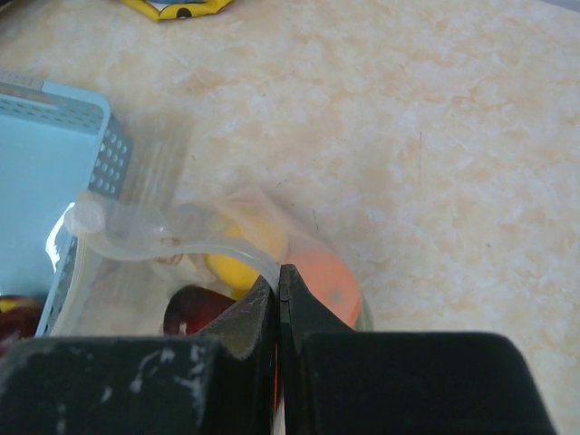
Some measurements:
**Can you tell how far the point at (x=552, y=356) is from the camera?
[1] 90.9 cm
[2] 39.0 cm
[3] 138.9 cm
[4] 59.5 cm**
2

**Which is farther from the spot the photo was taken from, the point at (x=331, y=230) or the point at (x=160, y=390)?
[1] the point at (x=331, y=230)
[2] the point at (x=160, y=390)**
1

**Is the point at (x=255, y=179) less than 93 cm from the camera?
[1] No
[2] Yes**
2

